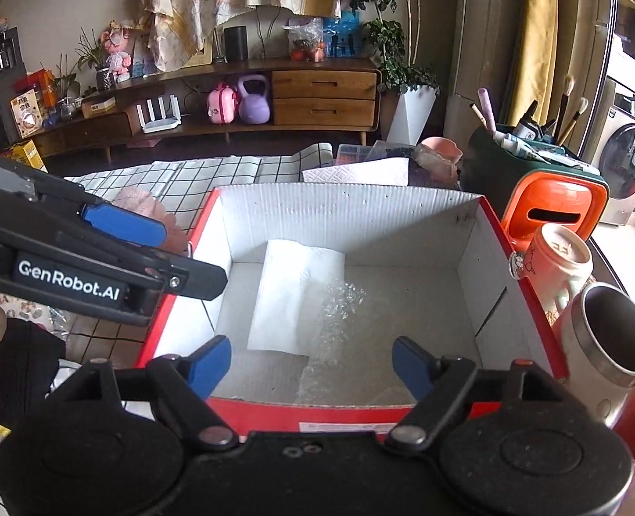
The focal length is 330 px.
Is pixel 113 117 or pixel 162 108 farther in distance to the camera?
pixel 162 108

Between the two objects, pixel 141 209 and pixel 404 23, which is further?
pixel 404 23

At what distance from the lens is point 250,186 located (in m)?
0.301

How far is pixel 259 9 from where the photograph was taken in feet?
4.410

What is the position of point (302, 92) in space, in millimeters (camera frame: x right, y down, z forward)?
(-70, -773, 1392)

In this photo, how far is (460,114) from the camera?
1392mm

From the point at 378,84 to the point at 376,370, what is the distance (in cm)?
143.0

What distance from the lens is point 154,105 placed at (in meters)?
1.560

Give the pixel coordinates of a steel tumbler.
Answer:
(612, 330)

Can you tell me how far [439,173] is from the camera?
1.350ft

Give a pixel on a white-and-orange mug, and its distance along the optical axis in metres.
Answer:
(561, 264), 0.268 metres

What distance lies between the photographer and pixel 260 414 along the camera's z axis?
0.151m

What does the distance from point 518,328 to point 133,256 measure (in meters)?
0.254

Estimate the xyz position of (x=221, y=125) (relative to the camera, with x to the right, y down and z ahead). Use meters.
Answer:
(-0.492, -0.686, 1.544)

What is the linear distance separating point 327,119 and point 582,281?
4.669ft

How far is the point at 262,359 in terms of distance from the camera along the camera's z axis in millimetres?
276

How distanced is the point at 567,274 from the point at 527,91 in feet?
3.967

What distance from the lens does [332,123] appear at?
1.499 meters
